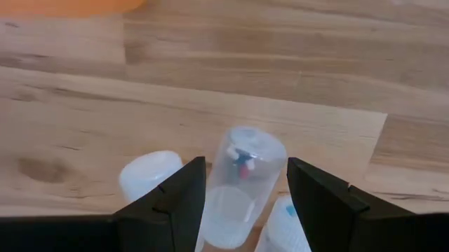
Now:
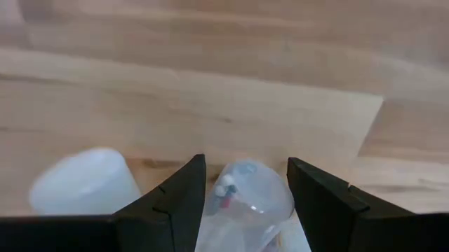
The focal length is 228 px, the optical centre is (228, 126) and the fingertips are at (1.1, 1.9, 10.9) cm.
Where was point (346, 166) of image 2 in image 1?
[359, 174]
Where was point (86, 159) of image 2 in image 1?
[154, 158]
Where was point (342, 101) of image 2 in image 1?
[352, 116]
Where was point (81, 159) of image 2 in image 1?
[150, 158]
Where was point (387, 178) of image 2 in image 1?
[400, 186]
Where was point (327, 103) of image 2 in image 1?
[340, 118]
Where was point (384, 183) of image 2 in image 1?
[397, 191]
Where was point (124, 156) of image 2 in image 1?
[181, 157]
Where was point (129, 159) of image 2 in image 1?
[184, 159]
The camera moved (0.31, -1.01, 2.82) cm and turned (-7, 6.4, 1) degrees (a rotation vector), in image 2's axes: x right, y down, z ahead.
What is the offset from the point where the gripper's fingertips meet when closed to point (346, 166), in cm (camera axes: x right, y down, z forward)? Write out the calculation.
In image 1: (359, 174)
Lens distortion: small
Corrected for the turn = (359, 174) rotated by (7, -6.4, -1) degrees = (326, 142)
Disparity in y = 142 − 166 = -24 px
Pixels from centre = 142 − 126 = 16 px
Depth = (focal length × move down − pixels from centre × move ahead) / disparity = (228 × (-1.01) − 16 × 2.82) / (-24) = (-230.28 − 45.12) / (-24) = -275.4 / (-24) = 11.5 cm
Right of the camera = (x − centre x) × depth / focal length = (346 − 228) × 11.5 / 228 = 6.0 cm
Down from the camera = (y − centre y) × depth / focal length = (166 − 126) × 11.5 / 228 = 2.0 cm
Offset = (right, down, depth) − fingertips = (6.0, 2.0, 11.5) − (1.1, 1.9, 10.9) = (4.9, 0.1, 0.6) cm
Between the fingers? maybe
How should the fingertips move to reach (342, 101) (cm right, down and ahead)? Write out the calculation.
In image 1: (352, 116)
Lens distortion: small
Corrected for the turn = (352, 116) rotated by (7, -6.4, -1) degrees = (322, 87)
Disparity in x = 322 − 342 = -20 px
Pixels from centre = 322 − 228 = 94 px
Depth = (focal length × move right − pixels from centre × move ahead) / disparity = (228 × 0.31 − 94 × 2.82) / (-20) = (70.68 − 265.08) / (-20) = -194.4 / (-20) = 9.7 cm
Right of the camera = (x − centre x) × depth / focal length = (342 − 228) × 9.7 / 228 = 4.8 cm
Down from the camera = (y − centre y) × depth / focal length = (101 − 126) × 9.7 / 228 = -1.1 cm
Offset = (right, down, depth) − fingertips = (4.8, -1.1, 9.7) − (1.1, 1.9, 10.9) = (3.7, -3.0, -1.2) cm
Between the fingers? no
